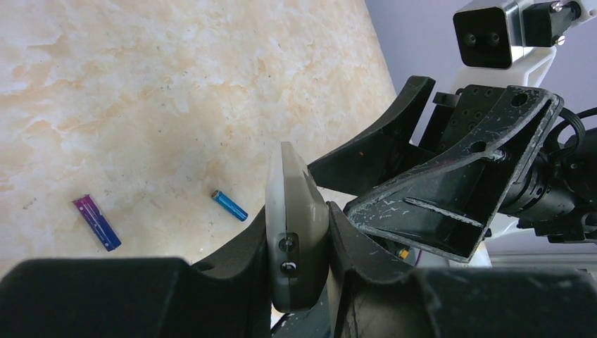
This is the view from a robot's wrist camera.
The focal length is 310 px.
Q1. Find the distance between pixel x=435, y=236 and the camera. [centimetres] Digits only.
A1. 17.8

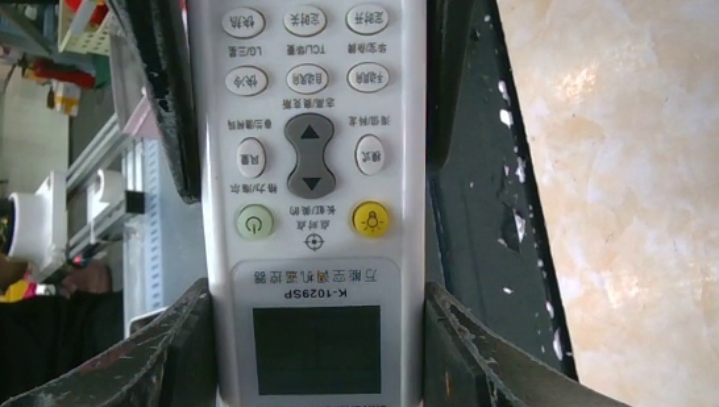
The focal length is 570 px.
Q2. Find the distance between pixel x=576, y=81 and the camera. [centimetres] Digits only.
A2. 29.5

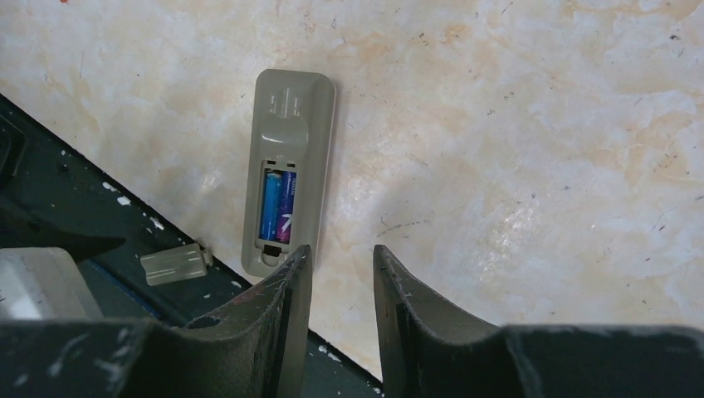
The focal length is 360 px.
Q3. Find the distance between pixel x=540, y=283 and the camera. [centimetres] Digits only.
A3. 21.3

